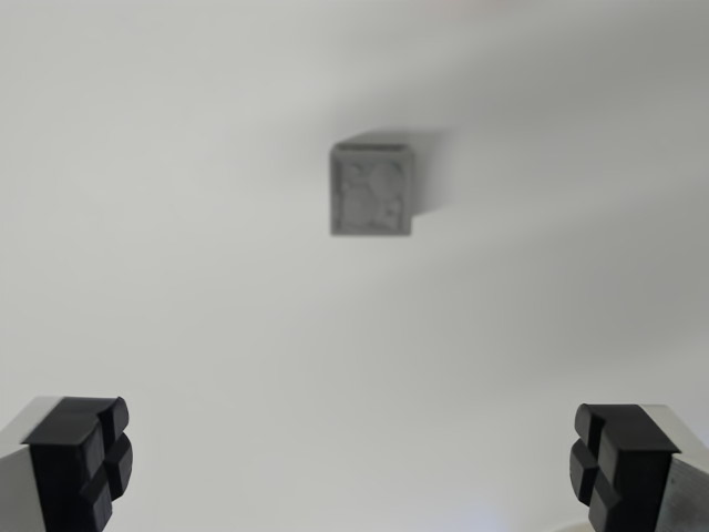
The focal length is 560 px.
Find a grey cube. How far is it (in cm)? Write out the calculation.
Pixel: (370, 174)
Edges: (332, 188), (413, 190)
Apparent size = sqrt((413 - 332)**2 + (190 - 188)**2) = 81 px
Real size ~ 5.2 cm
Distance from the camera = focal length * real size / apparent size = 560 * 5.2 / 81 = 36.0 cm
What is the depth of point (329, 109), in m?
0.395
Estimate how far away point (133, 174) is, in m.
0.411
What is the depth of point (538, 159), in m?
0.402
